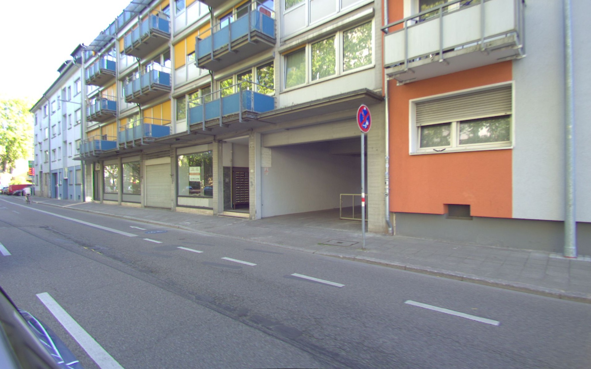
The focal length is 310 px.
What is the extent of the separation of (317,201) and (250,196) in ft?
10.7

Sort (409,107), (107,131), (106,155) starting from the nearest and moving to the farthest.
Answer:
1. (409,107)
2. (106,155)
3. (107,131)

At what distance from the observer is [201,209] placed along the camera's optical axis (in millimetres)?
14717

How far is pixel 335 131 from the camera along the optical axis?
10.1m

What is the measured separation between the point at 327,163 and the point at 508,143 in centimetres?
952

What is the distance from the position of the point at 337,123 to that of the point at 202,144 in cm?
722

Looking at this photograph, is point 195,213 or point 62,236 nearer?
point 62,236

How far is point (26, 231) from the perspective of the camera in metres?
11.0

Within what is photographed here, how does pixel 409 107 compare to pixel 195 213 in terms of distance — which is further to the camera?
pixel 195 213

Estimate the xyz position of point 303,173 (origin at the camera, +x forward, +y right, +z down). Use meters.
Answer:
(14.35, 0.58, -0.44)

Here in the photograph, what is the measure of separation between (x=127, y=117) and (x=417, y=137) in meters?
19.6

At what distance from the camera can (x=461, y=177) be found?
695 centimetres

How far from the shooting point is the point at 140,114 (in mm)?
19297

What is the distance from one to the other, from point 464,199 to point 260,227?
6267 mm

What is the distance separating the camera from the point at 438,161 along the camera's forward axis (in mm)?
7283

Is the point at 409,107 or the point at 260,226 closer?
the point at 409,107

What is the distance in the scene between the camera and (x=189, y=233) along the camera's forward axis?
405 inches

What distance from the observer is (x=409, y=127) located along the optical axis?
7748 millimetres

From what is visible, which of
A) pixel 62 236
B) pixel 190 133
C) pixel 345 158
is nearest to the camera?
pixel 62 236

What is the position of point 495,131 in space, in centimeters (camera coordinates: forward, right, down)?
(689, 458, -113)

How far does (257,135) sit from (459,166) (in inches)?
290

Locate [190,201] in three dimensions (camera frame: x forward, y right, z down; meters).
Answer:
(15.45, -5.05, 0.89)

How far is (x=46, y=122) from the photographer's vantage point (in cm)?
3942
